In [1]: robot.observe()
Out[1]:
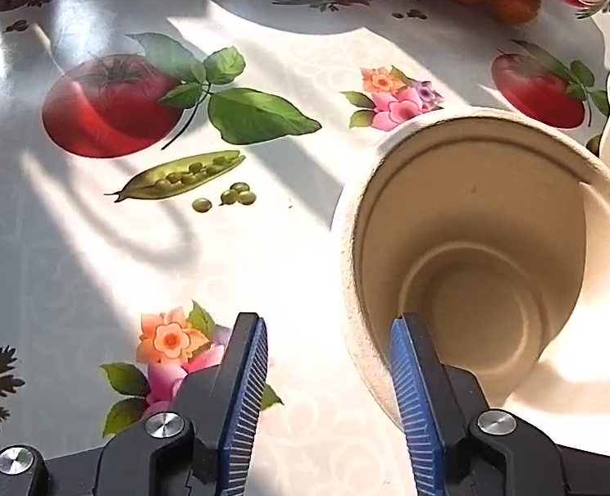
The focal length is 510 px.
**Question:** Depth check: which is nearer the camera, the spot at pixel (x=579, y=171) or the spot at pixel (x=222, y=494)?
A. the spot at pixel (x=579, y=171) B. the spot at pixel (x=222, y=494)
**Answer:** B. the spot at pixel (x=222, y=494)

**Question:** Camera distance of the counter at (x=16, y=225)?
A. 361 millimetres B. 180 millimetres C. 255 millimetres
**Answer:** B. 180 millimetres

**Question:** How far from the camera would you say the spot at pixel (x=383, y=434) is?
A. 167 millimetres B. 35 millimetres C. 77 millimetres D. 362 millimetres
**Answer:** A. 167 millimetres

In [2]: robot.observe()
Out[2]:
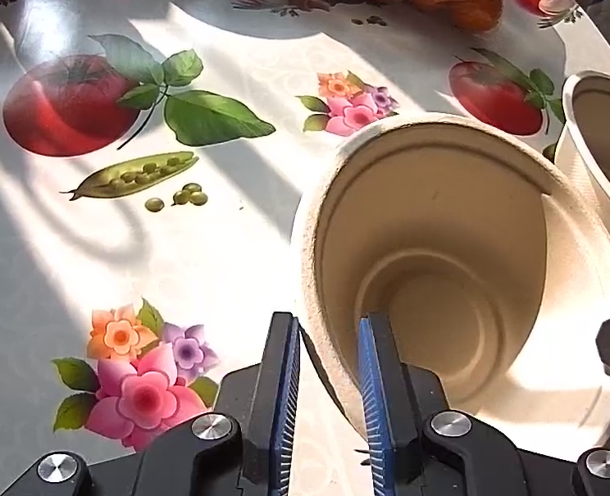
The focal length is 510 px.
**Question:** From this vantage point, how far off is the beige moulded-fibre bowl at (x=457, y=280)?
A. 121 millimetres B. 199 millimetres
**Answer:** B. 199 millimetres

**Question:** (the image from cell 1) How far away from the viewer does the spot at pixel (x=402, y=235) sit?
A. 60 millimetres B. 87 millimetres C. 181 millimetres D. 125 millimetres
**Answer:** C. 181 millimetres

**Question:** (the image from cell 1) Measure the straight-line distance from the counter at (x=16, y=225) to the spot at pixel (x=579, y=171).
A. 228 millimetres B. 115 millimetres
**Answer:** A. 228 millimetres

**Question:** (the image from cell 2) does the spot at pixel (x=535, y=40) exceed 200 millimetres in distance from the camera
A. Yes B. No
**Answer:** A. Yes

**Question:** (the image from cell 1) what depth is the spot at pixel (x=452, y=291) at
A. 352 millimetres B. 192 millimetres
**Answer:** B. 192 millimetres

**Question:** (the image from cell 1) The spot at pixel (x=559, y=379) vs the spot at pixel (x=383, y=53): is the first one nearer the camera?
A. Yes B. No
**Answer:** A. Yes

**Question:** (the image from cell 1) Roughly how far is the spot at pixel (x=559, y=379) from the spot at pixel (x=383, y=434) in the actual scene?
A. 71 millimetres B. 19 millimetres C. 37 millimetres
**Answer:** A. 71 millimetres

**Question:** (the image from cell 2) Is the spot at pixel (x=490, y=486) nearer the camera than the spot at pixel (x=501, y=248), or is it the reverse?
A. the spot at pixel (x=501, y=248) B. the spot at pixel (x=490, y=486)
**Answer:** B. the spot at pixel (x=490, y=486)

